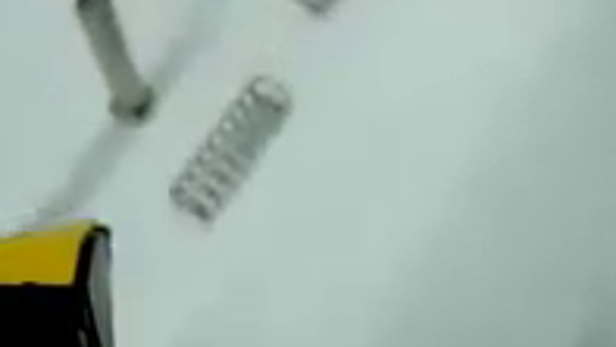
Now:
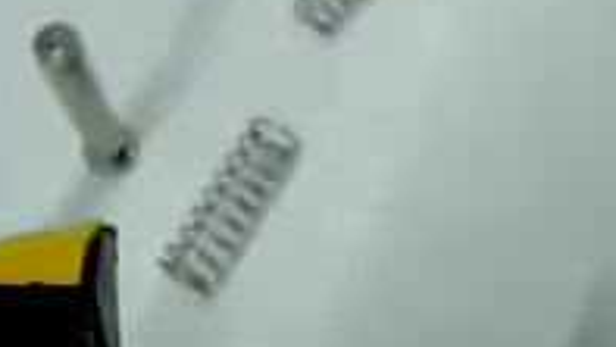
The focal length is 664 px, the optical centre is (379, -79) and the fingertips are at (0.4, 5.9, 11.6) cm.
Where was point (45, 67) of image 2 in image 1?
[83, 23]
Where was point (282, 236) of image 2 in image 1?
[274, 181]
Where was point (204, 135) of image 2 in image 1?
[211, 92]
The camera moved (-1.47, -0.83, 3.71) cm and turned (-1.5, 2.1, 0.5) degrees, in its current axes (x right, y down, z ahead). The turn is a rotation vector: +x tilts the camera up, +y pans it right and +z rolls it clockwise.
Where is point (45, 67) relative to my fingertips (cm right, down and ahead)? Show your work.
In image 1: (83, 23)
Lens distortion: too large to triangulate
Depth ≈ 13.2 cm
Right of the camera ≈ -7.4 cm
Down from the camera ≈ 3.2 cm
From the fingertips = (right, down, depth) - fingertips = (-7.4, 3.2, 13.2) - (0.4, 5.9, 11.6) = (-7.8, -2.7, 1.6) cm
Is that point where the fingertips would close? no
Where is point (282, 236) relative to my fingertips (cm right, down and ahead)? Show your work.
In image 1: (274, 181)
Lens distortion: too large to triangulate
Depth ≈ 16.4 cm
Right of the camera ≈ -2.6 cm
Down from the camera ≈ 8.5 cm
From the fingertips = (right, down, depth) - fingertips = (-2.6, 8.5, 16.4) - (0.4, 5.9, 11.6) = (-3.0, 2.6, 4.8) cm
Is that point where the fingertips would close? no
